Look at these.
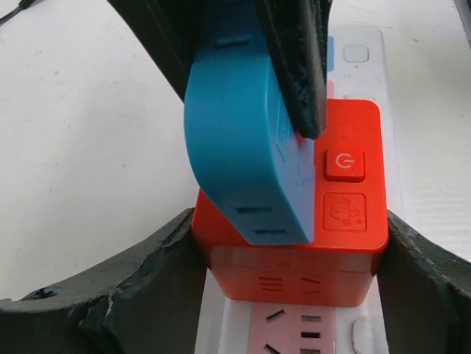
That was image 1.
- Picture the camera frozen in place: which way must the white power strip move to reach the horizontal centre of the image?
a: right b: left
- b
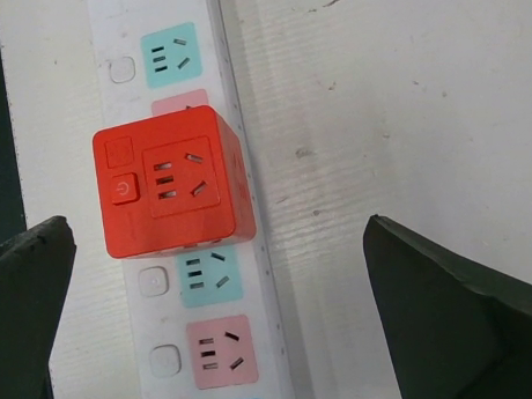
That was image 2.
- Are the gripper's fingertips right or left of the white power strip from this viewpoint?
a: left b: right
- b
